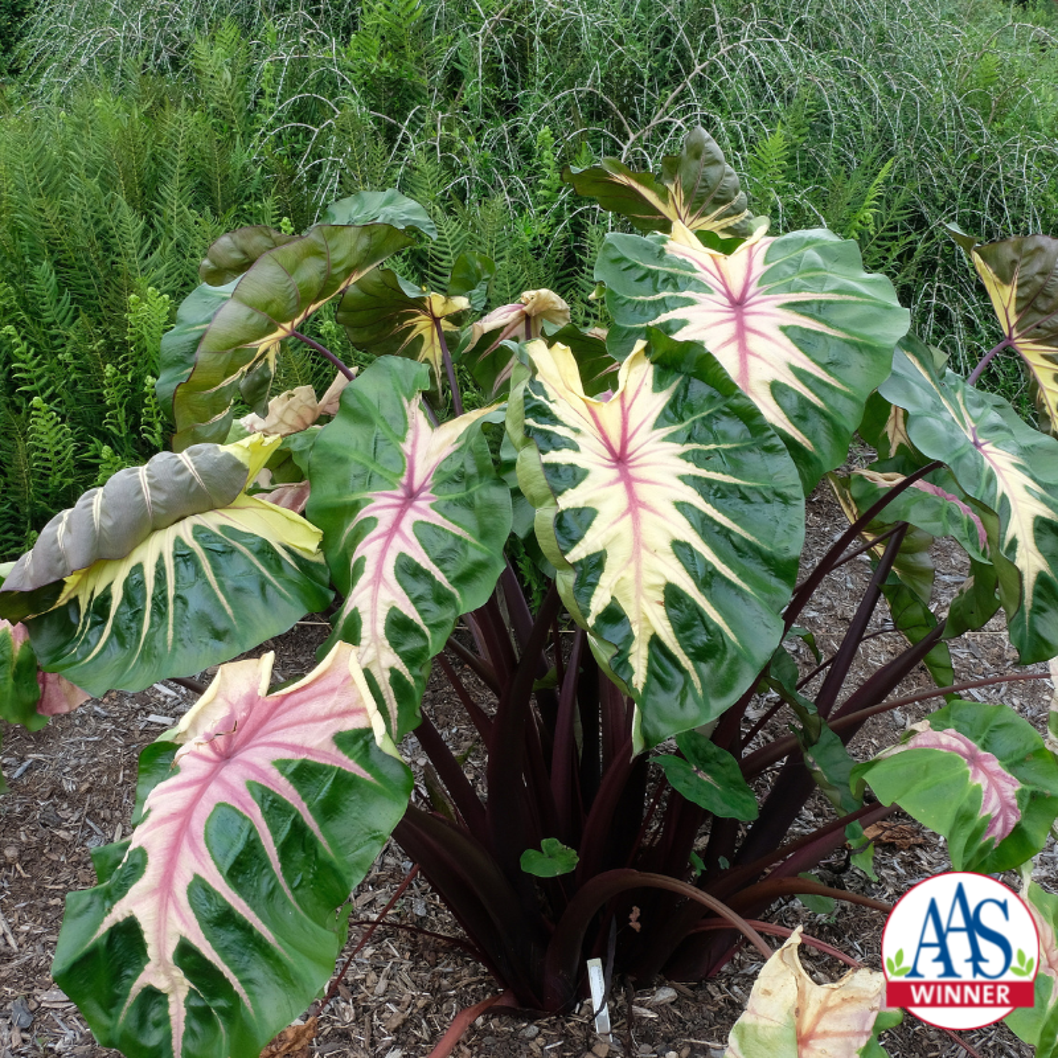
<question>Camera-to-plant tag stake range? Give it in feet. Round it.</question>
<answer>6</answer>
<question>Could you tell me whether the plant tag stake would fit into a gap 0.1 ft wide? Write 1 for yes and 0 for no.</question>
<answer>1</answer>
